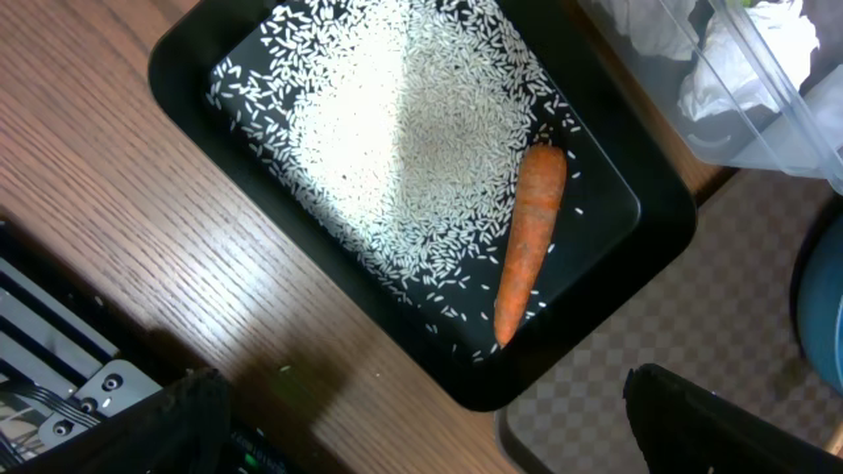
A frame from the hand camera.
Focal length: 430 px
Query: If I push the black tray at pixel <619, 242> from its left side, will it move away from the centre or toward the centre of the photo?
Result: away from the centre
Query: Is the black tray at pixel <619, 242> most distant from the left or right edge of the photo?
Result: left
